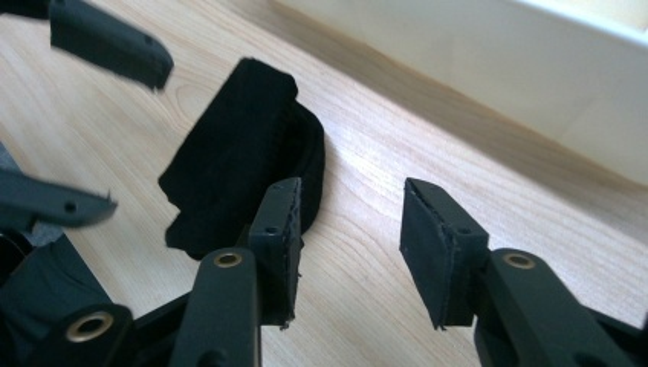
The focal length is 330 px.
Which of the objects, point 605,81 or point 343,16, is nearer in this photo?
point 605,81

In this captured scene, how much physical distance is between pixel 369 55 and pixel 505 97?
0.281ft

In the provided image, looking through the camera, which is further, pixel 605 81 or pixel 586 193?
pixel 586 193

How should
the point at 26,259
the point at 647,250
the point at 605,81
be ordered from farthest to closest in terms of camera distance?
the point at 26,259
the point at 647,250
the point at 605,81

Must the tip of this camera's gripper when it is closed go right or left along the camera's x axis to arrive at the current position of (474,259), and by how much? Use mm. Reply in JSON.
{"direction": "right", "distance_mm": 23}

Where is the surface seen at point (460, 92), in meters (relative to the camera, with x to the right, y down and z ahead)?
(0.072, -0.047, 0.173)

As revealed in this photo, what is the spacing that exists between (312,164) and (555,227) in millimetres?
116

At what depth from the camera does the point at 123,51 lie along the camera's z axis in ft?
0.410

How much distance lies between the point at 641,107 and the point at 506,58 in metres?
0.044

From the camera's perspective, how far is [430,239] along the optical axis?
0.263 ft

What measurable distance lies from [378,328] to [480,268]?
0.321 ft

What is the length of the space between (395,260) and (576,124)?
0.096m

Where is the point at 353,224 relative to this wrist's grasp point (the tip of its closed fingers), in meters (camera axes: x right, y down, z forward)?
(0.007, 0.015, 0.061)

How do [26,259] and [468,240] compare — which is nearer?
[468,240]

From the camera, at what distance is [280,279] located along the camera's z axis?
71mm

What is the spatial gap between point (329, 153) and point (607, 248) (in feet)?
0.444

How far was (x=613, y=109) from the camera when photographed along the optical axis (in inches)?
4.43

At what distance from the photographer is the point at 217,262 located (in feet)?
0.219

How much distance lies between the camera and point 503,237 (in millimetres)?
153

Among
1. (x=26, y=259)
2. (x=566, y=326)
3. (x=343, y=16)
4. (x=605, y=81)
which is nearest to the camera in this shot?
(x=566, y=326)

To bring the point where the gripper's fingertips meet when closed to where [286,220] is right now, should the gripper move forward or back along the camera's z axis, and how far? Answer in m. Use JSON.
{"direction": "back", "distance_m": 0.037}

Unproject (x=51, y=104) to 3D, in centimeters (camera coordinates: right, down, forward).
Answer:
(-22.6, -6.5, 27.4)

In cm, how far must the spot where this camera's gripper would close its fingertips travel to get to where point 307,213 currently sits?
6.4

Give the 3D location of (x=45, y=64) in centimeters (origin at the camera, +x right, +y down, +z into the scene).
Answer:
(-24.9, -10.6, 29.5)

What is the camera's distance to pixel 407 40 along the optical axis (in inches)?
6.41

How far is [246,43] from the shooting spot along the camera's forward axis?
0.235 metres

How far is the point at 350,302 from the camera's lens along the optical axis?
0.162m
